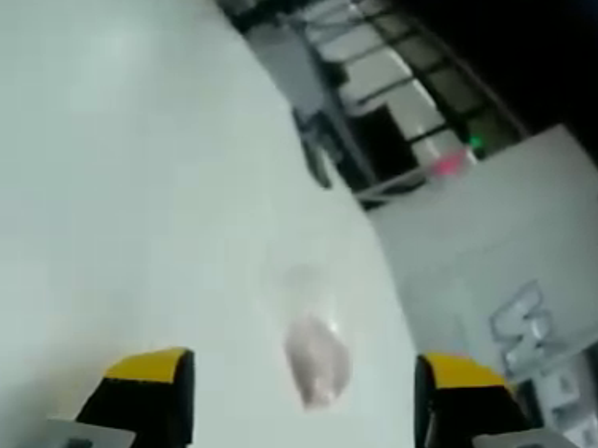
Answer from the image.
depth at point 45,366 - 9cm.
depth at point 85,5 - 17cm.
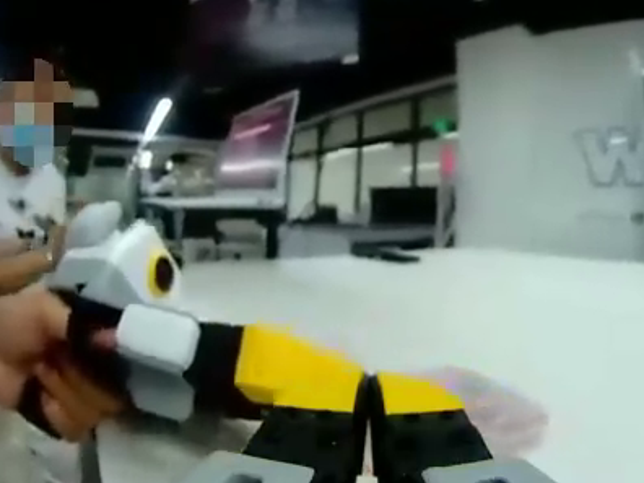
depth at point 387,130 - 441cm.
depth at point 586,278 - 55cm.
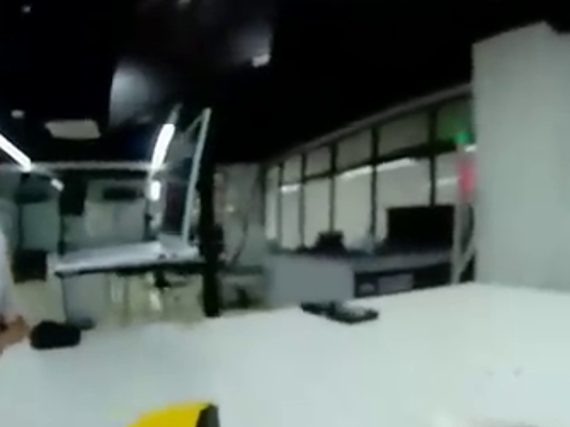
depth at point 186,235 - 61cm.
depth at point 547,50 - 211cm.
